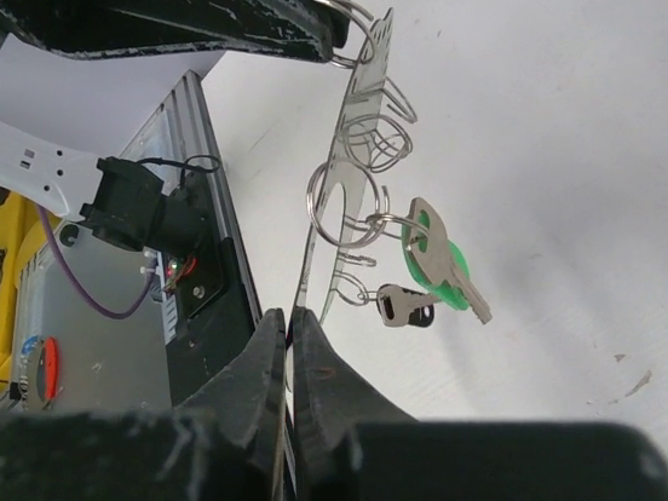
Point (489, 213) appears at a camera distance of 15 in.
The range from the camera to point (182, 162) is 28 in.
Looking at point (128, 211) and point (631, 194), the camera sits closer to point (631, 194).
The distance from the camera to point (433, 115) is 17 in.
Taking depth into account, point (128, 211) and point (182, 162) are 7 in apart.
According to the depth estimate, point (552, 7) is 16 in from the camera.
